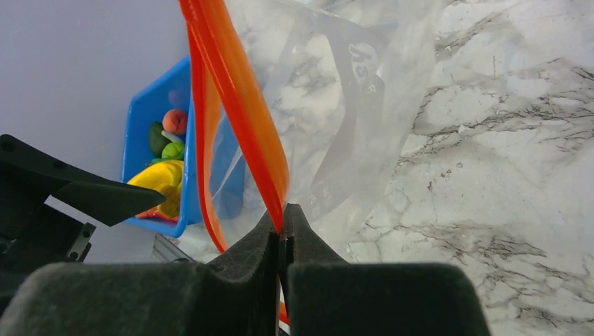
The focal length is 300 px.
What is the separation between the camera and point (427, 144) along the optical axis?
0.33 meters

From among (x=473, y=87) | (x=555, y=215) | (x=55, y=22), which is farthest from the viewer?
(x=55, y=22)

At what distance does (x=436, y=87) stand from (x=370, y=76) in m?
0.09

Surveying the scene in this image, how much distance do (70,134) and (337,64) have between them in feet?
2.15

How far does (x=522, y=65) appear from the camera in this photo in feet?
0.89

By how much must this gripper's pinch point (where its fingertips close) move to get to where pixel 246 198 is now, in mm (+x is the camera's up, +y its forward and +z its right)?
(-34, 412, -90)

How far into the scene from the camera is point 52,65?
666 millimetres

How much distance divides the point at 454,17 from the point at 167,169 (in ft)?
1.62

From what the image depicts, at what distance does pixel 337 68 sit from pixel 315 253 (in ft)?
1.23

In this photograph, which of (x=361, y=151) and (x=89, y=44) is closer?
(x=361, y=151)

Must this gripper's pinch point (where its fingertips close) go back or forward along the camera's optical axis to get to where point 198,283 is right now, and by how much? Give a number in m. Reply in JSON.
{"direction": "back", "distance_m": 0.117}

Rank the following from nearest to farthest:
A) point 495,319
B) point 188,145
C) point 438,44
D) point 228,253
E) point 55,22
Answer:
1. point 228,253
2. point 495,319
3. point 438,44
4. point 188,145
5. point 55,22

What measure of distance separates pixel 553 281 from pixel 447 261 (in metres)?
0.08

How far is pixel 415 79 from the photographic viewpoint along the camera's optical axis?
34.7 centimetres

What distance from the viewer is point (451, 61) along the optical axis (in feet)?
1.05

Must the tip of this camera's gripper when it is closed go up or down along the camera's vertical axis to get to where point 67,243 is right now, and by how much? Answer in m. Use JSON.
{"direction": "down", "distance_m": 0.041}

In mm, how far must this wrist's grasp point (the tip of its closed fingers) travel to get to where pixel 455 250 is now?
225

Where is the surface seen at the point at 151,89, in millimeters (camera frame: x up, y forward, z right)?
(174, 656, -321)

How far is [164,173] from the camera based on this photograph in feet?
1.81

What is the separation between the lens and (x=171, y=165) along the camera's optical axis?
21.93 inches

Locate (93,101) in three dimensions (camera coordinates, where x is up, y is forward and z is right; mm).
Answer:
(165, 724, -496)

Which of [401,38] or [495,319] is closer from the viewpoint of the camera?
[495,319]

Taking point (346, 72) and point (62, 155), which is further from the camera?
point (62, 155)

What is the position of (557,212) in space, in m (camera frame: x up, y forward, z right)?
(-0.034, 0.243, 0.209)

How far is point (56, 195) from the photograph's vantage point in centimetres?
23.0

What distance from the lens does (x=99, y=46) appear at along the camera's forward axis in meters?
0.72

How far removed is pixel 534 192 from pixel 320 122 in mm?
259
